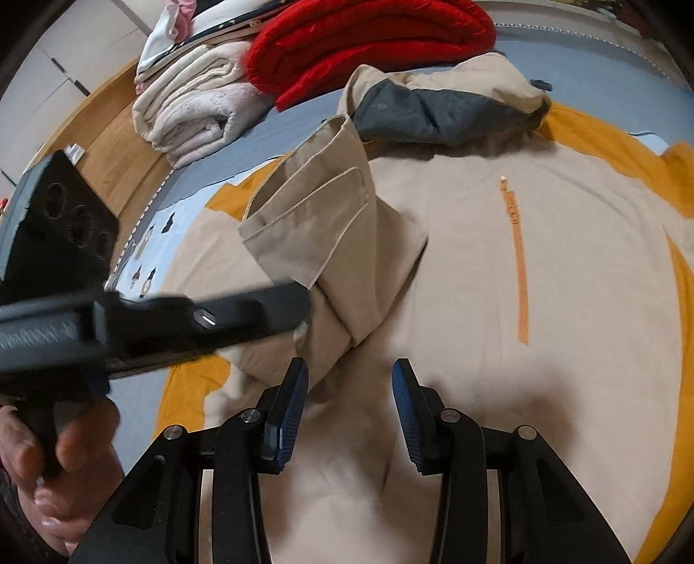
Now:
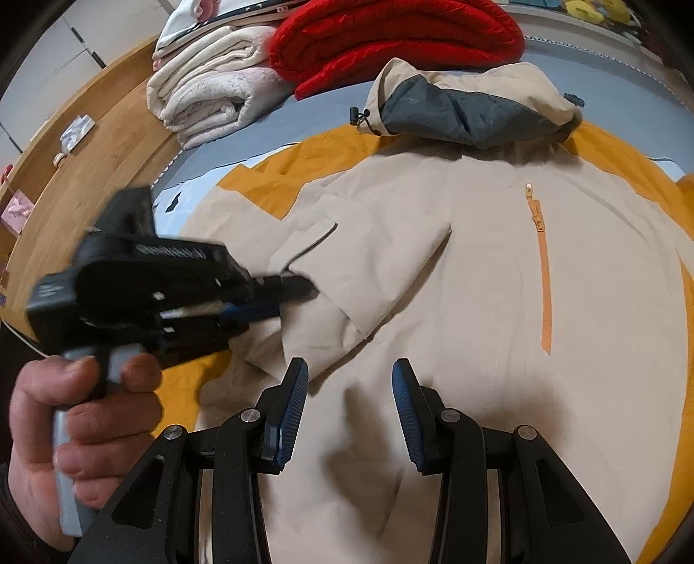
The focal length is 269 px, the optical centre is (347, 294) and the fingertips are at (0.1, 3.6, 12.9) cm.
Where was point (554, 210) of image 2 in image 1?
[530, 199]
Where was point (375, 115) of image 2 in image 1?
[348, 123]
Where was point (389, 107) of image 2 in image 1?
[359, 115]
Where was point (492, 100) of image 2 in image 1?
[459, 97]
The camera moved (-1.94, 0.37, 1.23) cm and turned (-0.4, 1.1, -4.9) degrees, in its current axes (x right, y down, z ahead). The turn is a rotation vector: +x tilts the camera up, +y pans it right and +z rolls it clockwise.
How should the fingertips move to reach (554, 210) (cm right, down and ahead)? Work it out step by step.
Match in image 1: (530, 199)
Lens distortion: too large to triangulate
Depth by eye ≈ 17.5 cm
Right of the camera ≈ 18.2 cm
Down from the camera ≈ -7.3 cm
From the fingertips = (right, down, depth) − fingertips = (18.2, -7.3, 17.5) − (0.1, 3.6, 12.9) = (18.1, -10.9, 4.6) cm
Between the fingers? no
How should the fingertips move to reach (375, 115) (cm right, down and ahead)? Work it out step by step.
Match in image 1: (348, 123)
Lens distortion: too large to triangulate
Depth by eye ≈ 23.0 cm
Right of the camera ≈ 2.9 cm
Down from the camera ≈ -18.3 cm
From the fingertips = (right, down, depth) − fingertips = (2.9, -18.3, 23.0) − (0.1, 3.6, 12.9) = (2.8, -21.9, 10.1) cm
Between the fingers? no
